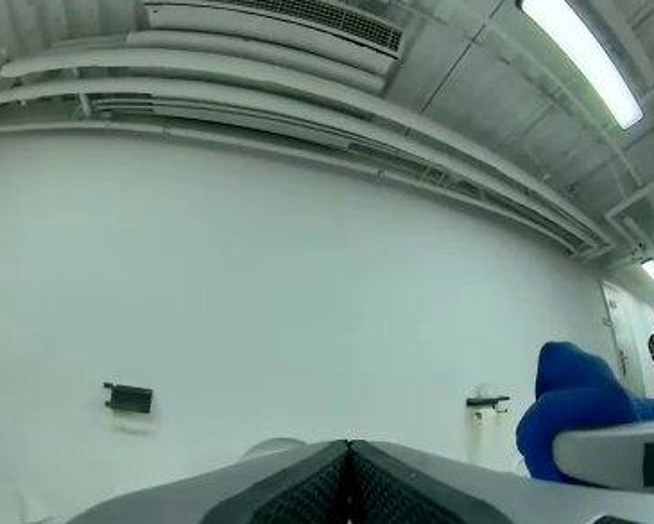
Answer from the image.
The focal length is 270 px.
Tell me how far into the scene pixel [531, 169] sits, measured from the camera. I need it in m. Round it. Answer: Looks like 2.3 metres.
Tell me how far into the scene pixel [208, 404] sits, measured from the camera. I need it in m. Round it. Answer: Looks like 1.0 metres.
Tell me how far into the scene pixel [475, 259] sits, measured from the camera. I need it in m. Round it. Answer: Looks like 2.0 metres.
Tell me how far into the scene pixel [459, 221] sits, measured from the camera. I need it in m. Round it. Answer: Looks like 2.1 metres.
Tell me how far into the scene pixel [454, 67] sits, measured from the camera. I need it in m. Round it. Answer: Looks like 1.6 metres.
